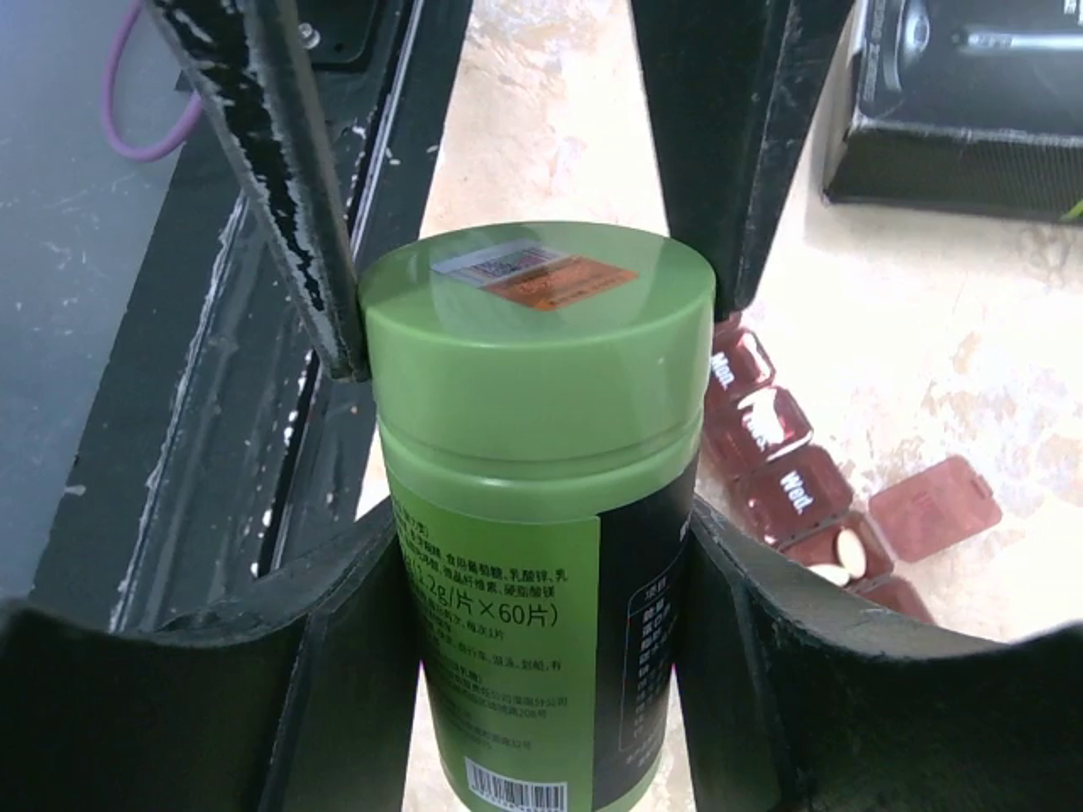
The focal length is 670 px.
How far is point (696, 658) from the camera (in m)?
0.114
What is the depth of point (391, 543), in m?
0.106
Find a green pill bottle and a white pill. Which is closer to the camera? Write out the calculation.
Green pill bottle: at (538, 351), depth: about 7.5 cm
White pill: at (848, 545), depth: about 26.4 cm
Depths: 7.5 < 26.4
Closer to the camera: green pill bottle
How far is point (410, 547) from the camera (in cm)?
10.2
